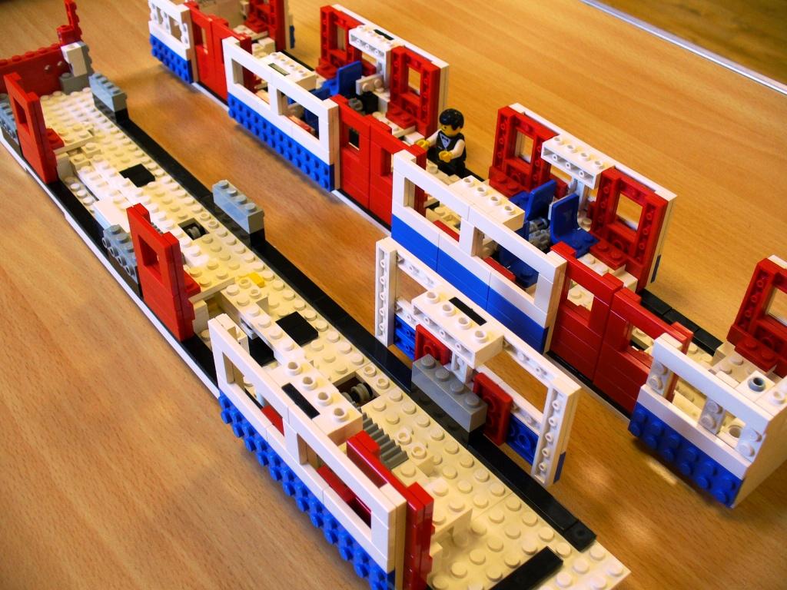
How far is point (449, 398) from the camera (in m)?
0.317
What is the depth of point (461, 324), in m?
0.292
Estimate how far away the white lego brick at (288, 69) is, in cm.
43.2
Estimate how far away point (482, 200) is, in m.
0.340
